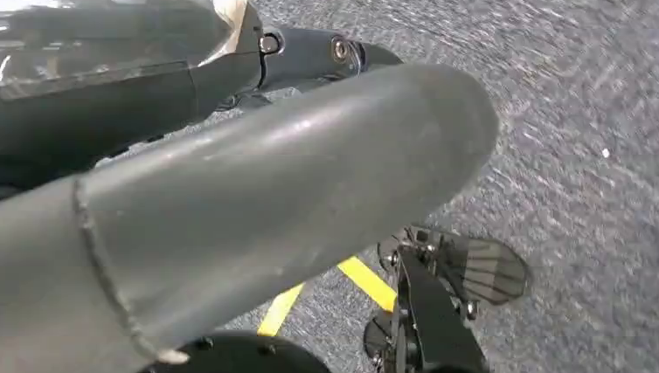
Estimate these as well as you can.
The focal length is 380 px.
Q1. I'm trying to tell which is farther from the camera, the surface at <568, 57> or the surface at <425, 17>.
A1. surface at <425, 17>

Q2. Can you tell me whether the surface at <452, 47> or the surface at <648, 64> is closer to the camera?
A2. surface at <648, 64>

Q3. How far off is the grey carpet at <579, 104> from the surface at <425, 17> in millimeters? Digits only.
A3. 215

